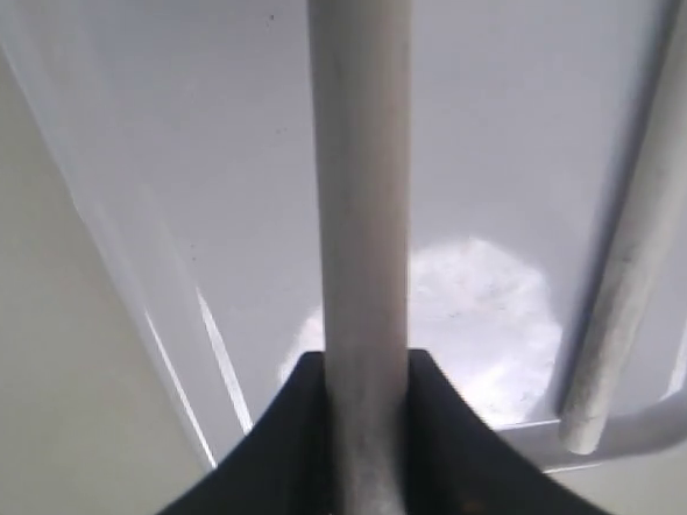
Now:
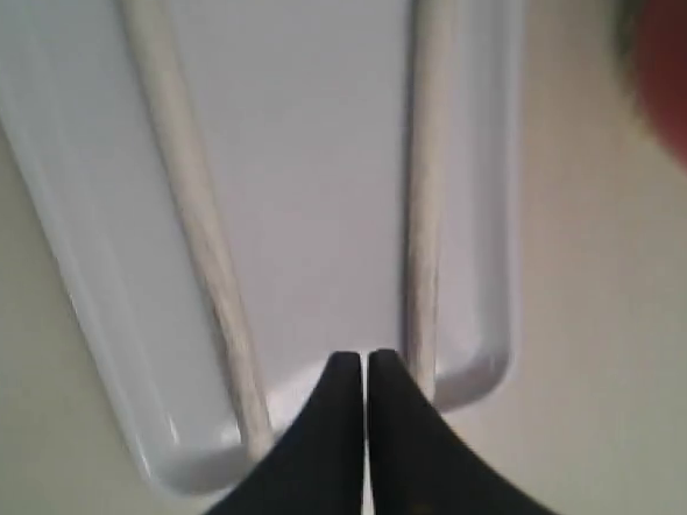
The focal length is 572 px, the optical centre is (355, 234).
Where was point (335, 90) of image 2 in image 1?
[525, 75]
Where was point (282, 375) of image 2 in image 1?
hidden
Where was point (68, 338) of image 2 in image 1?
[132, 365]
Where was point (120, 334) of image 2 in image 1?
[194, 366]
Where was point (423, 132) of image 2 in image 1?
[649, 142]
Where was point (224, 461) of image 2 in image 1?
hidden
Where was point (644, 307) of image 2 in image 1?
out of view
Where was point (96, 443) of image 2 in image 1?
[165, 468]
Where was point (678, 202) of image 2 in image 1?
out of view
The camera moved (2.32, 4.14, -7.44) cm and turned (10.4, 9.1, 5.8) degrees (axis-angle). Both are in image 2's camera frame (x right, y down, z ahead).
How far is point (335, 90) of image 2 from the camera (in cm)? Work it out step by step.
In image 1: (525, 75)
Lens distortion: small
Without the rotation = (525, 75) rotated by (-10.4, -9.1, -5.8) degrees = (415, 175)
Parallax in y = 175 − 90 = 85 px
Pixels from centre = 175 − 234 = -59 px
Depth = (focal length × move down − pixels from centre × move ahead) ÷ parallax = (572 × 4.14 − (-59) × (-7.44)) ÷ 85 = (2368.08 − 438.96) ÷ 85 = 1929.12 ÷ 85 = 22.7 cm
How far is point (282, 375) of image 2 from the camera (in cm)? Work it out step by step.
In image 1: hidden, so can't triangulate
Depth by eye ≈ 27.7 cm
